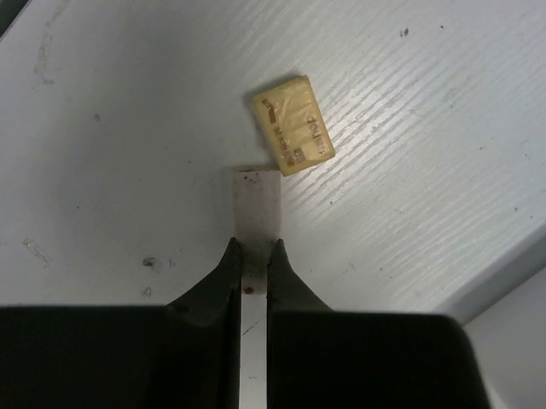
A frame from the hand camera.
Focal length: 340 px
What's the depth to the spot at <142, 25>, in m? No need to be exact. 0.12 m.
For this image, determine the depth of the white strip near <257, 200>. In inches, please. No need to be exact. 5 in.
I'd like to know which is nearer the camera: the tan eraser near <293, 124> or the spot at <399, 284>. The tan eraser near <293, 124>.
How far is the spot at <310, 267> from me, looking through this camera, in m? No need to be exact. 0.16 m.
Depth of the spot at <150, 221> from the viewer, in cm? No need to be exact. 15 cm.
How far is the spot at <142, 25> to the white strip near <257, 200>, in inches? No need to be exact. 3 in.
